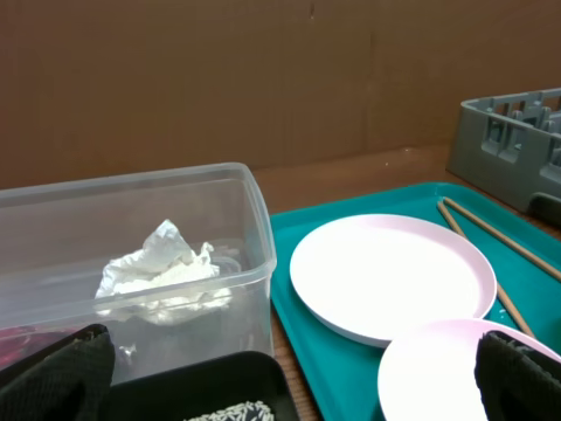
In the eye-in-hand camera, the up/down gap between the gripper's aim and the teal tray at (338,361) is 15.8 cm down.
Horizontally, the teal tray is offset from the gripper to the right.
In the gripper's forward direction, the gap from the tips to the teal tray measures 13.9 cm.
